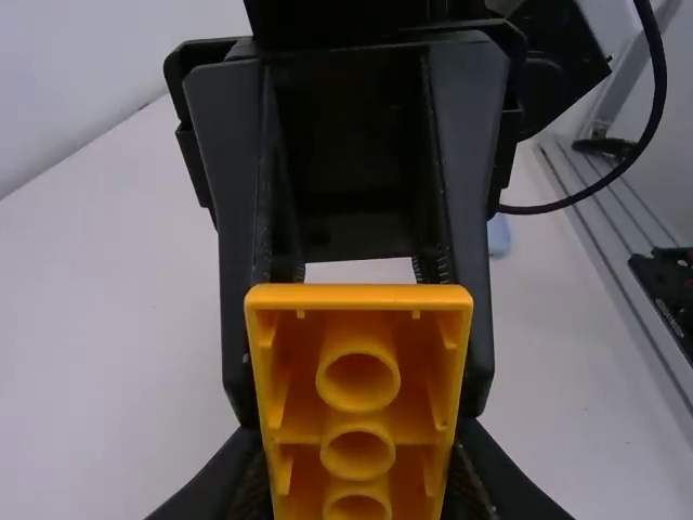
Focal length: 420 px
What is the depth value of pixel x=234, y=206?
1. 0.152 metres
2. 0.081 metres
2. 0.081 metres
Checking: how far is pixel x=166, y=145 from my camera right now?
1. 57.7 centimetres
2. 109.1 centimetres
1. 57.7 centimetres
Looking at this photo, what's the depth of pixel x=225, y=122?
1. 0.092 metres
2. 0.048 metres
1. 0.092 metres
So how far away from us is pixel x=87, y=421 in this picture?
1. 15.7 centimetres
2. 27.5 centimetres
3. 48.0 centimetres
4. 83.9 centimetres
2. 27.5 centimetres
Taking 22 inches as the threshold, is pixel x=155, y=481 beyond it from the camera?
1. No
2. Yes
1. No
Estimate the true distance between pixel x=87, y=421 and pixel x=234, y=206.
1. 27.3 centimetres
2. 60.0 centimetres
1. 27.3 centimetres
